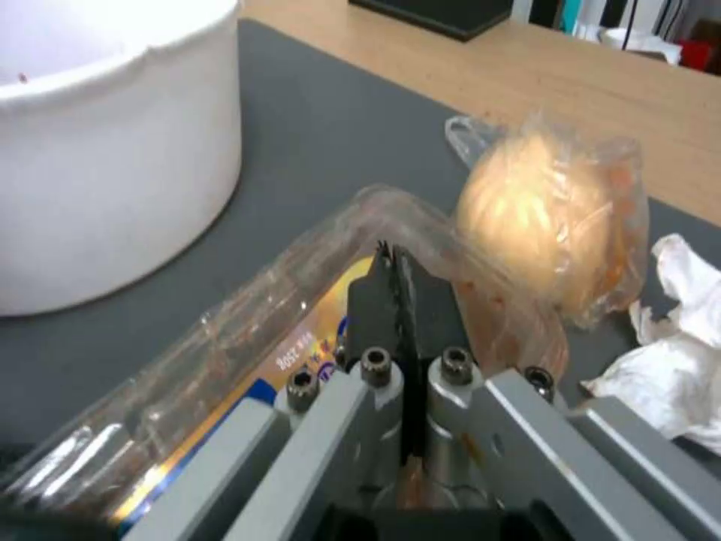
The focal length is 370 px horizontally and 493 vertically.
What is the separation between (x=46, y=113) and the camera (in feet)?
0.440

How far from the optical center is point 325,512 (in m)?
0.066

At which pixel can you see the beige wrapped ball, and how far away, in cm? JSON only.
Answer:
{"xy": [541, 210], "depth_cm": 16.9}

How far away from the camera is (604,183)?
16.9cm

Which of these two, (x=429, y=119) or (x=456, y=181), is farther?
(x=429, y=119)

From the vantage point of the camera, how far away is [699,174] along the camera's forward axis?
0.271 m

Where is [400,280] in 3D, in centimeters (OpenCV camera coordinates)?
(1.4, 0.4, 12.4)

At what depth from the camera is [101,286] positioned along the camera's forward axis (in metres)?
0.187

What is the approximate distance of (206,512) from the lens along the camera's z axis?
0.200ft

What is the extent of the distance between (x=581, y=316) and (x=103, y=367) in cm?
23.4

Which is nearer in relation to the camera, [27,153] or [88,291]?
[27,153]

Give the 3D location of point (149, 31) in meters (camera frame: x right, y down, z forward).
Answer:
(-0.162, -0.135, 0.281)

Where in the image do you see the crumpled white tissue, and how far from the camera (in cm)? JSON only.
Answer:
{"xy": [684, 361], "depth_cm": 15.3}

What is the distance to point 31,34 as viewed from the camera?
26.5 cm

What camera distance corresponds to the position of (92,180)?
0.516ft

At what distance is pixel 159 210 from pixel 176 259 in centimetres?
3.2

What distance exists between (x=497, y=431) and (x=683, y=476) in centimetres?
3.1

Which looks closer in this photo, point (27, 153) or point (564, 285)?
point (27, 153)

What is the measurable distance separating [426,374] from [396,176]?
18.4 cm
